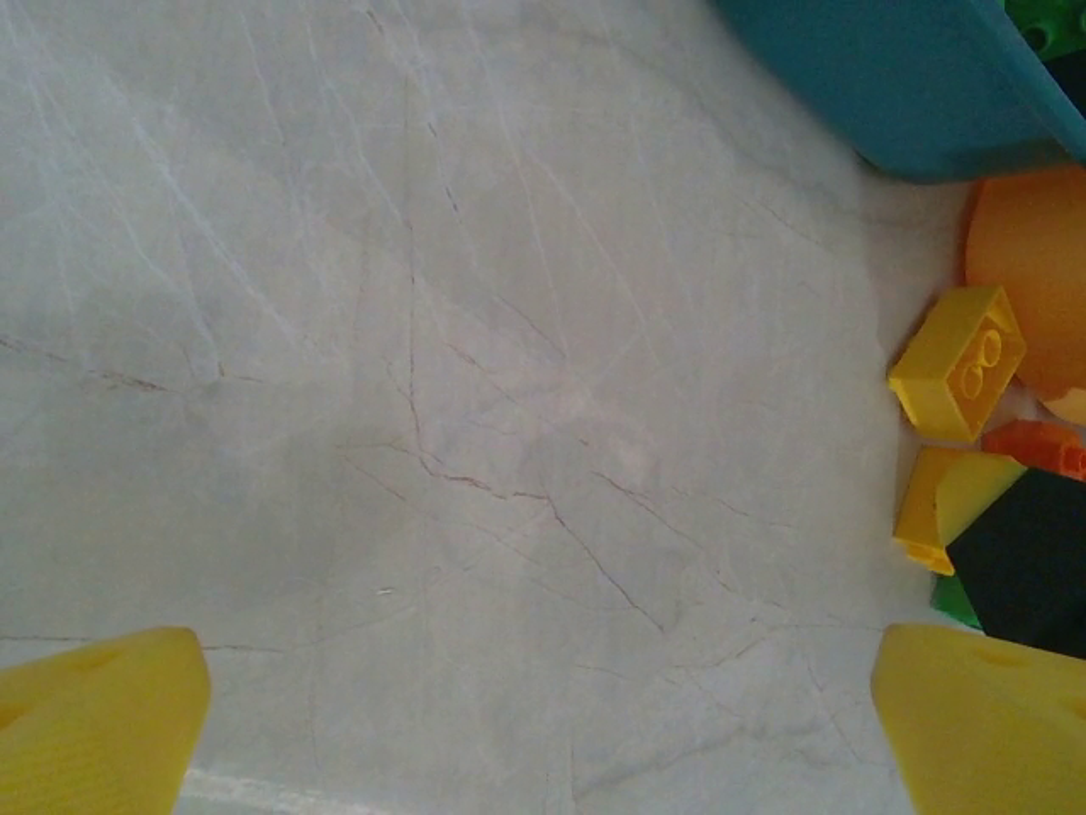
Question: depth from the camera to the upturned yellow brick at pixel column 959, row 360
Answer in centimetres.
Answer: 22.9 centimetres

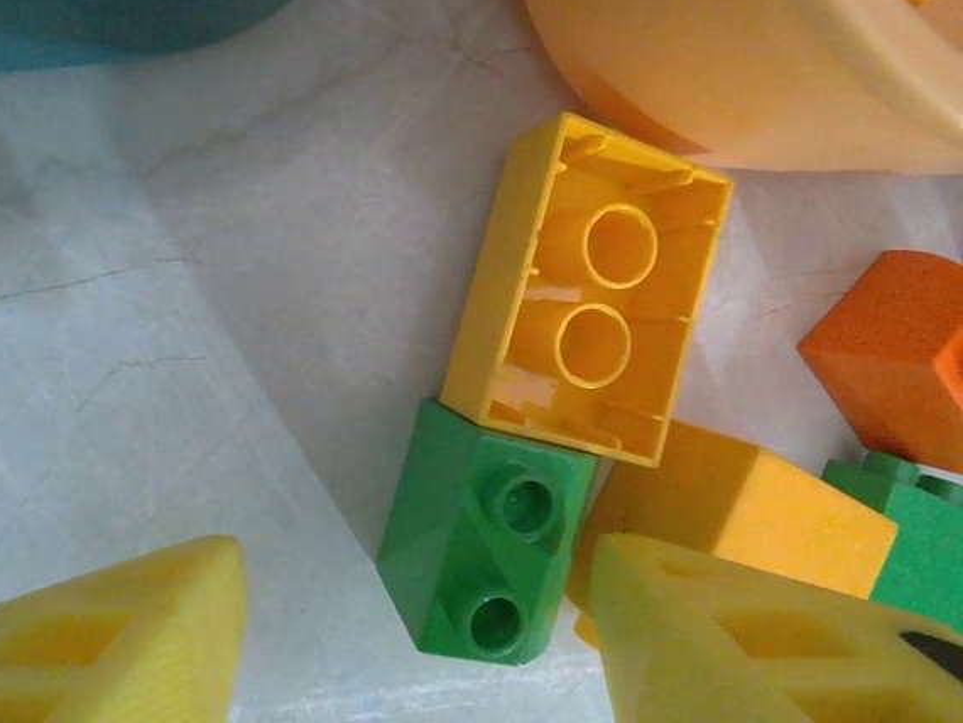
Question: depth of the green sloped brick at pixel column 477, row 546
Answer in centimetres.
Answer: 9.1 centimetres

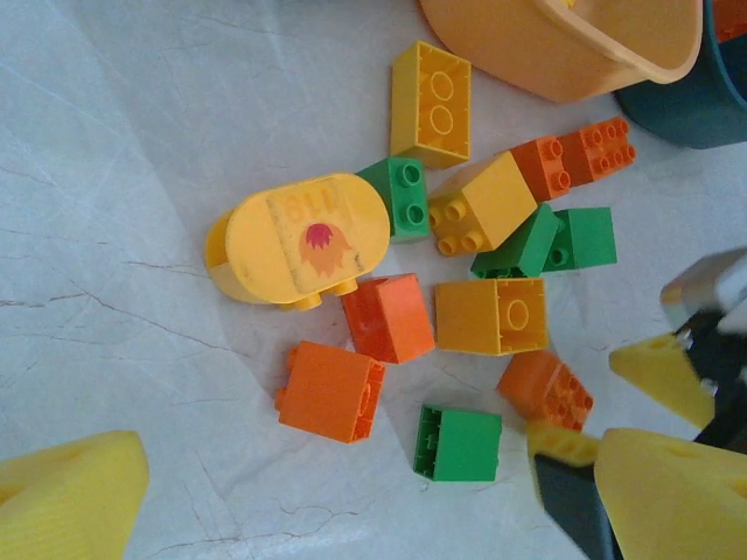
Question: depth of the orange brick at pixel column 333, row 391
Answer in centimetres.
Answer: 16.6 centimetres

